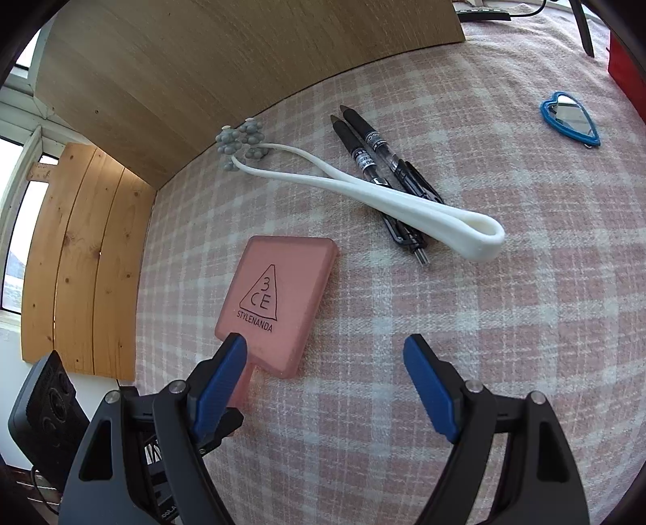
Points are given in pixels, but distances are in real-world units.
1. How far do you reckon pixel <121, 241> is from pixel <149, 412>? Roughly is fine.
Roughly 17 inches.
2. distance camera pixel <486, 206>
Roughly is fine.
The camera is 5 inches from pixel <486, 206>.
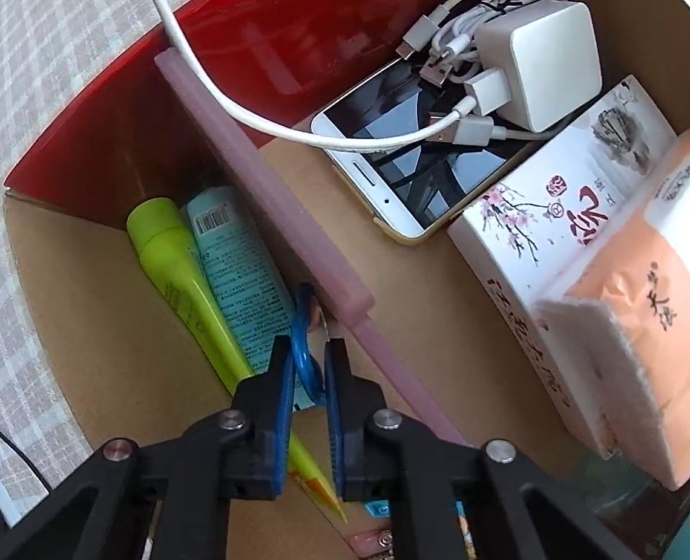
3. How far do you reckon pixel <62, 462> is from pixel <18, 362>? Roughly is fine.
Roughly 3 inches.
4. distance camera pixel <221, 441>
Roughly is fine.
The camera is 3 inches from pixel <221, 441>.
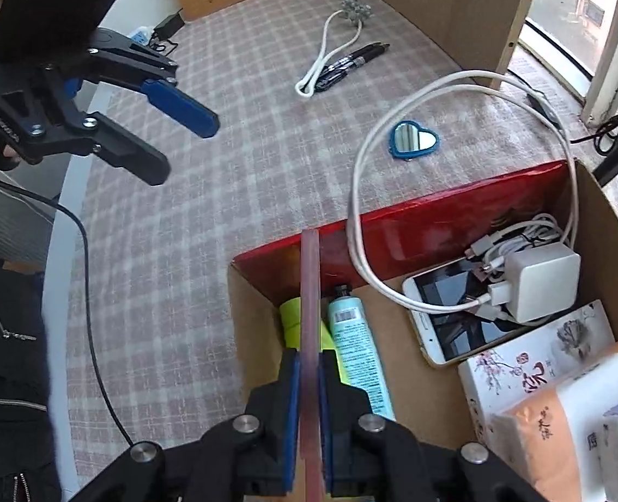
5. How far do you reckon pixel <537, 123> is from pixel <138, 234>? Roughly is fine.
Roughly 19 inches.
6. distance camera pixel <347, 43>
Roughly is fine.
The camera is 16 inches from pixel <347, 43>.
